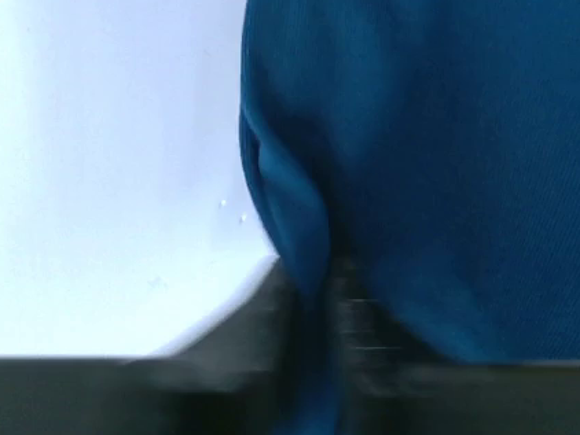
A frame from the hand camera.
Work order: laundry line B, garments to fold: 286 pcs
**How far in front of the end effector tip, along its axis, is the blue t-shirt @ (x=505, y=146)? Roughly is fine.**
11 mm

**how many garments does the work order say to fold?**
286 pcs

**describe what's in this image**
A close-up of dark blue fabric with a folded edge lying against a white surface, with a blurry dark band along the bottom.

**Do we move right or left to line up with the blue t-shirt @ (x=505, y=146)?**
Right

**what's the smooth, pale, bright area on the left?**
It's a plain white surface, possibly a tabletop, with a few tiny specks on it.

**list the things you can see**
blue cloth, white surface, blurry dark shape at the bottom

